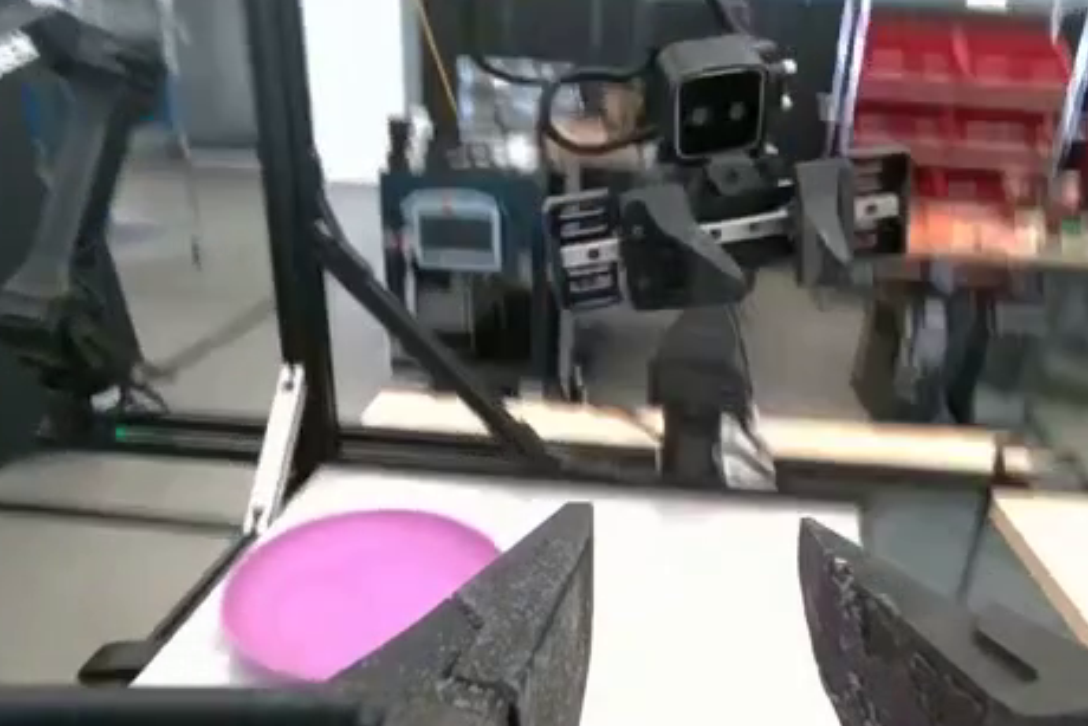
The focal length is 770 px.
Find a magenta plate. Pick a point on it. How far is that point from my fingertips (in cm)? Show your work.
Where the fingertips would meet: at (686, 530), depth ≈ 10.9 cm
Magenta plate: at (341, 582), depth ≈ 56.2 cm
Forward = object depth - fingertip depth = 56.2 - 10.9 = 45.3 cm
Right of the fingertips ≈ -20.9 cm
Down from the fingertips ≈ 11.6 cm
Distance = sqrt(forward^2 + right^2 + down^2) = sqrt(45.3^2 + (-20.9)^2 + 11.6^2) = 51.2 cm
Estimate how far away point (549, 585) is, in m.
0.078
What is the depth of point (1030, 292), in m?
2.885
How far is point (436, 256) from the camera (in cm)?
266.2
